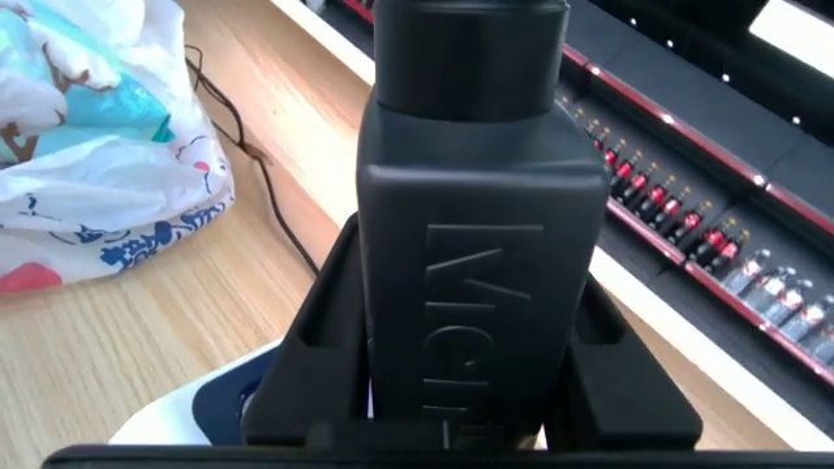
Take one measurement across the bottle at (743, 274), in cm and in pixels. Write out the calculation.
Real span ~ 22.4 cm
Opposite edges: (728, 290), (768, 250)
Span in pixels = sqrt((768 - 728)**2 + (290 - 250)**2) = 57 px
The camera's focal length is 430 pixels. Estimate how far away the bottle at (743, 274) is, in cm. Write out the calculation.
Distance from the camera = focal length * real span / span in pixels = 430 * 22.4 / 57 = 169.0 cm
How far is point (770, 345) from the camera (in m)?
1.553
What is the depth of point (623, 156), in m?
1.936
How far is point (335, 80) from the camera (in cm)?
54.2
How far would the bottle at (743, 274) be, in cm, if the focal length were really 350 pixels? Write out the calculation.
Distance from the camera = focal length * real span / span in pixels = 350 * 22.4 / 57 = 137.5 cm
